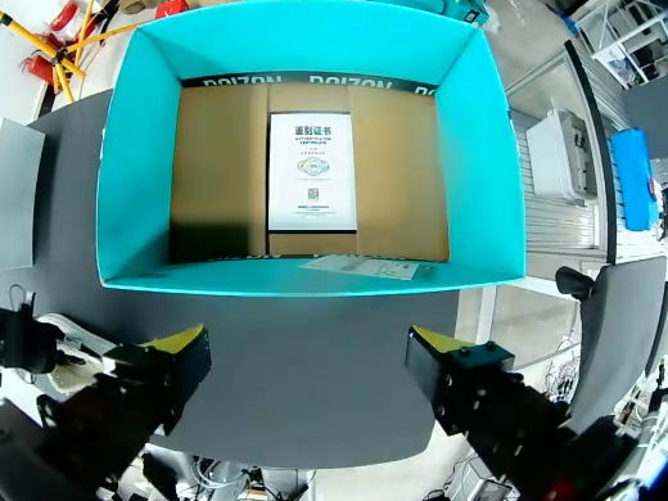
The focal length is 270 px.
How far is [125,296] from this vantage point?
324 millimetres

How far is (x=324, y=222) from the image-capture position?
1.131ft

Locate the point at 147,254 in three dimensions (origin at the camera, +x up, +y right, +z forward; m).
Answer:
(-0.008, -0.215, 0.260)

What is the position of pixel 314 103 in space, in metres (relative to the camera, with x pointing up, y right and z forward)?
(0.202, -0.024, 0.332)

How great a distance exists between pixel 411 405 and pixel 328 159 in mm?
399

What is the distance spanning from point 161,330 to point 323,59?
0.44 metres

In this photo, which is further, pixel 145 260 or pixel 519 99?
pixel 519 99

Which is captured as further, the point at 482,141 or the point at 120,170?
the point at 482,141

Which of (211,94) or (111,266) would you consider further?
(211,94)

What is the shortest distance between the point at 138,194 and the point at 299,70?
256 mm

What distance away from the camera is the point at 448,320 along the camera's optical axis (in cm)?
37.5

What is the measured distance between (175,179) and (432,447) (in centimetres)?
175.5

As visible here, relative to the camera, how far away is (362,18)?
0.682ft

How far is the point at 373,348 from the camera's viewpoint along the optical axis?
1.197ft

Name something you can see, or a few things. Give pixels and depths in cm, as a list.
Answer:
- white card (311, 172): 33.9 cm

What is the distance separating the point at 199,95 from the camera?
31.1 cm

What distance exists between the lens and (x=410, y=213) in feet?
1.16

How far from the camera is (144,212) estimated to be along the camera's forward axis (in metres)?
0.25
